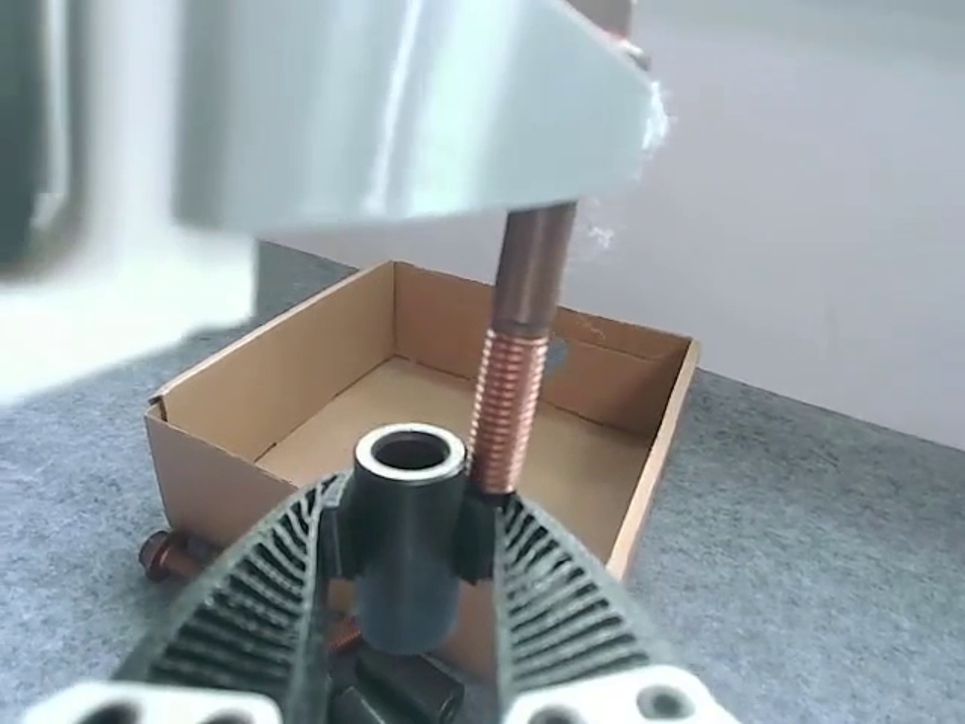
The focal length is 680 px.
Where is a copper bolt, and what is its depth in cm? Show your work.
Position in the image: (166, 557)
Edge pixels: (139, 558), (188, 553)
Apparent size = √((188 - 139)² + (558 - 553)²) = 49 px
True size ≈ 1.9 cm
Distance from the camera = focal length × true size / apparent size = 680 × 1.9 / 49 = 26.4 cm
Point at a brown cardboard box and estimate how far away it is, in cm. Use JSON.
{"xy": [269, 415], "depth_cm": 33.2}
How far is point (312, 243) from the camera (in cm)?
56.3
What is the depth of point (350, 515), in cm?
11.4
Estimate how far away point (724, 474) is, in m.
0.364
